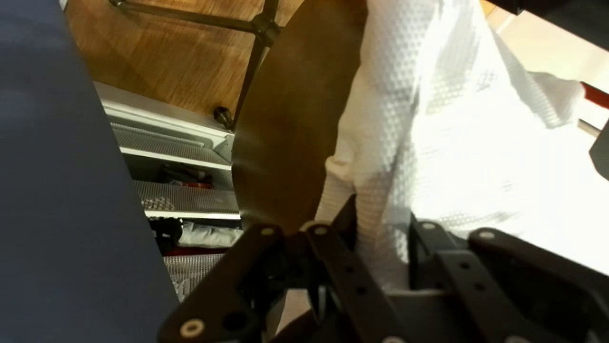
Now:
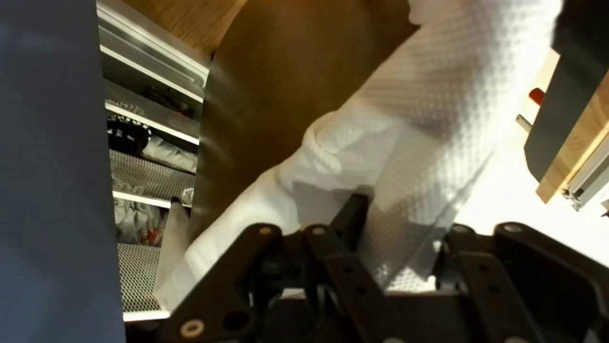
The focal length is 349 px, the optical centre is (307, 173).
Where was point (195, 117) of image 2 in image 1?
[216, 183]
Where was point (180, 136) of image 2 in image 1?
[212, 216]
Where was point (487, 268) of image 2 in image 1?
on the gripper
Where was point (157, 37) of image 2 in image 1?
[159, 113]
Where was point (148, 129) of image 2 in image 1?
[179, 219]
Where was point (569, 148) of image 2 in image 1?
out of view
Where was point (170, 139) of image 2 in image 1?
[202, 221]
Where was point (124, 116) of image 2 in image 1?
[154, 217]
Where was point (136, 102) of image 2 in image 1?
[159, 192]
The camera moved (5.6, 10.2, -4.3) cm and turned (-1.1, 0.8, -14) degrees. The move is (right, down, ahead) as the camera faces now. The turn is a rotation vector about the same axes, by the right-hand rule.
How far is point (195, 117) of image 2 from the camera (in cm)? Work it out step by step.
In image 1: (216, 183)
Lens distortion: small
Corrected for the turn = (216, 183) rotated by (1.1, -0.8, 14) degrees = (212, 153)
Shift in y = 153 - 117 = 36 px
Pixels from centre = 153 - 173 = -20 px
Depth = (focal length · move down - pixels from centre · move ahead) / shift = (349 · 10.2 - (-20) · (-4.3)) / 36 = (3559.8 - 86) / 36 = 3473.8 / 36 = 96.5 cm
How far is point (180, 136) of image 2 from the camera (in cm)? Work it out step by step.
In image 1: (212, 216)
Lens distortion: small
Corrected for the turn = (212, 216) rotated by (1.1, -0.8, 14) degrees = (200, 185)
Shift in y = 185 - 136 = 49 px
Pixels from centre = 185 - 173 = 12 px
Depth = (focal length · move down - pixels from centre · move ahead) / shift = (349 · 10.2 - 12 · (-4.3)) / 49 = (3559.8 - (-51.6)) / 49 = 3611.4 / 49 = 73.7 cm
